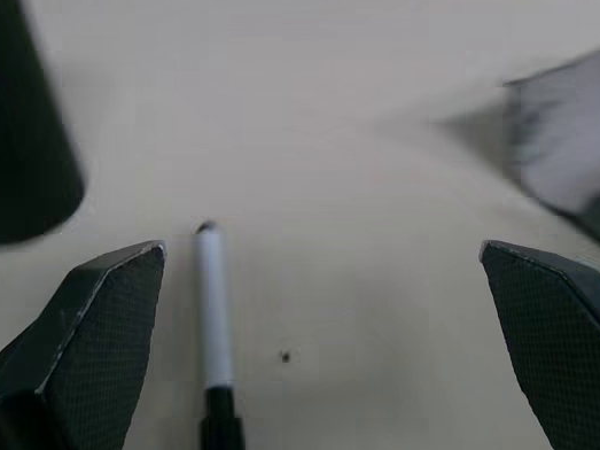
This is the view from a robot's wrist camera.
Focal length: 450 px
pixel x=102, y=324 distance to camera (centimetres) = 7
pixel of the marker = x=211, y=320
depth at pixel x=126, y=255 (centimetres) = 8
